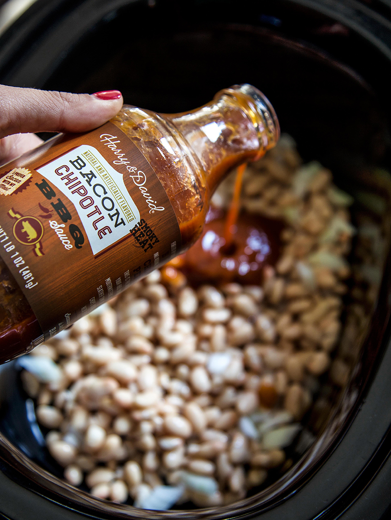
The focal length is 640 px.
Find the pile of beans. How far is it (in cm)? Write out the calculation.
Location: (203, 361)
Endpoints: (76, 485), (349, 197)
Apparent size = sqrt((349 - 76)^2 + (485 - 197)^2) = 397 px
Physical size ≈ 22.9 cm
Distance = focal length * physical size / apparent size = 640 * 22.9 / 397 = 36.9 cm
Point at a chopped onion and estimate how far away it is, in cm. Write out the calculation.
Location: (161, 498)
Endpoints: (135, 506), (184, 489)
Apparent size = sqrt((184 - 135)^2 + (506 - 489)^2) = 52 px
Physical size ≈ 2.6 cm
Distance = focal length * physical size / apparent size = 640 * 2.6 / 52 = 32.0 cm
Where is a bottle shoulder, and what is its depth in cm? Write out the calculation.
Location: (169, 166)
Endpoints: (128, 105), (201, 228)
Apparent size = sqrt((201 - 128)^2 + (228 - 105)^2) = 143 px
Physical size ≈ 6.5 cm
Distance = focal length * physical size / apparent size = 640 * 6.5 / 143 = 29.1 cm
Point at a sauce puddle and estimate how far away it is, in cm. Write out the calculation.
Location: (232, 246)
Endpoints: (188, 279), (274, 219)
Apparent size = sqrt((274 - 188)^2 + (279 - 219)^2) = 105 px
Physical size ≈ 6.9 cm
Distance = focal length * physical size / apparent size = 640 * 6.9 / 105 = 42.1 cm
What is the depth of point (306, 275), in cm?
40.7
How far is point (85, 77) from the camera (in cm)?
36.7
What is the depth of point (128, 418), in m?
0.349
